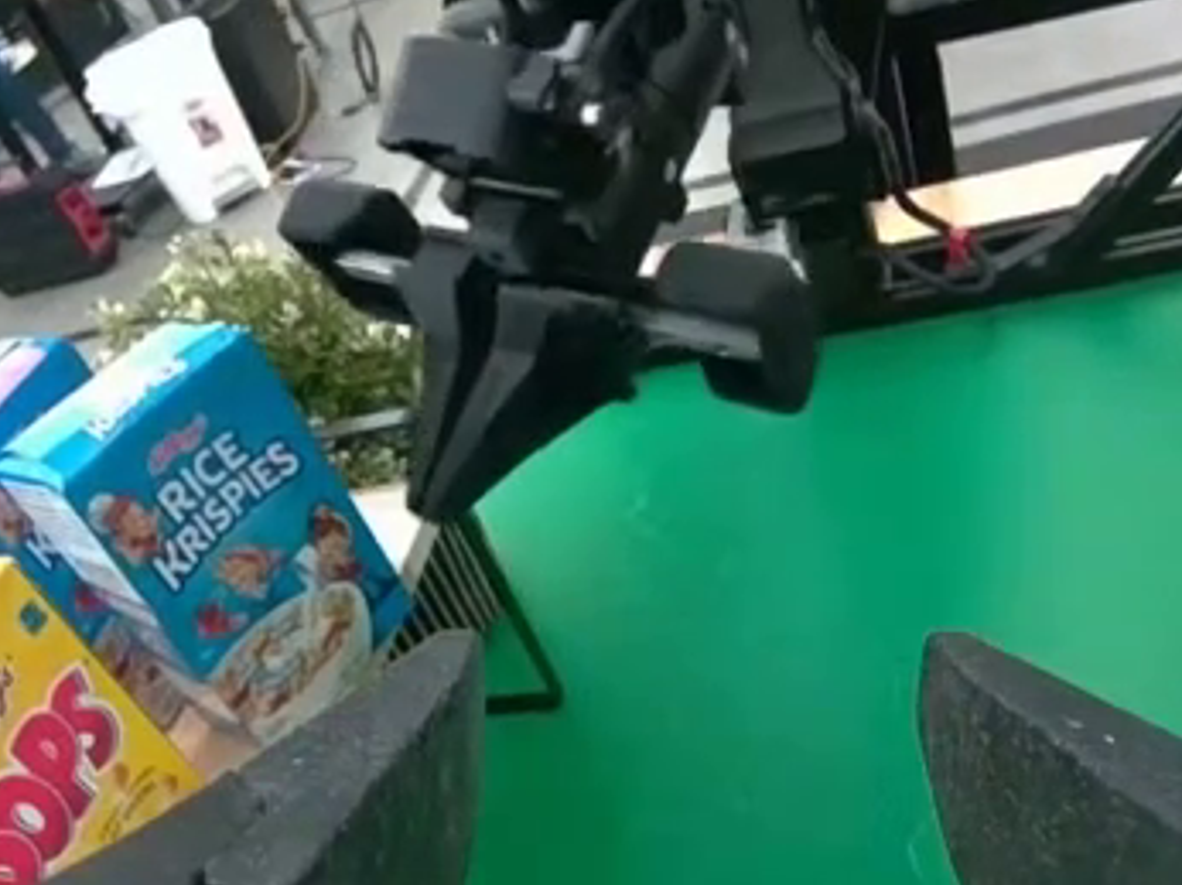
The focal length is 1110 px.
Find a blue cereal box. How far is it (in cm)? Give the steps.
Position in the image: (172, 480)
Edges: (119, 610), (320, 456)
Size in the image = √((320 − 119)² + (610 − 456)²) = 253 px
Actual size ≈ 7.4 cm
Distance = focal length × actual size / size in the image = 1110 × 7.4 / 253 = 32.5 cm
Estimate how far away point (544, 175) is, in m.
0.332
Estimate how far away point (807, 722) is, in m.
0.484
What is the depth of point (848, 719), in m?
0.479
